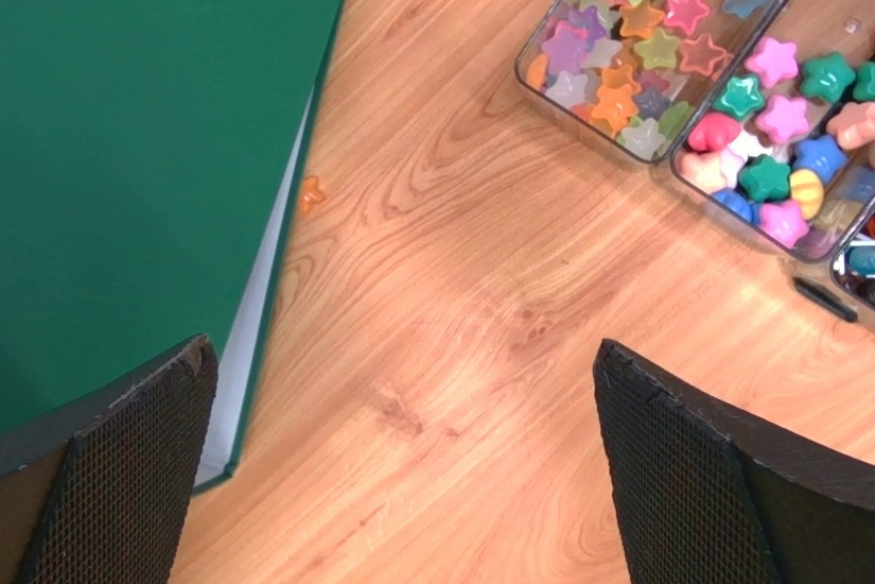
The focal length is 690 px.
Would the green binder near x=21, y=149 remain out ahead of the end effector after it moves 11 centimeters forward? yes
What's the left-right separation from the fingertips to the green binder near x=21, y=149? 8.3 inches to the left
